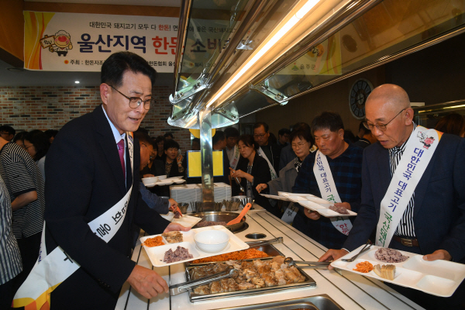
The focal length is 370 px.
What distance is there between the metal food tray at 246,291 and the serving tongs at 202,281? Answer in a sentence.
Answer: It's about 0.5 feet.
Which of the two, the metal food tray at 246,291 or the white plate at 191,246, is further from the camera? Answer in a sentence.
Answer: The white plate lies farther out.
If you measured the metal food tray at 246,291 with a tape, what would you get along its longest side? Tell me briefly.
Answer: Roughly 1.5 feet at its longest.
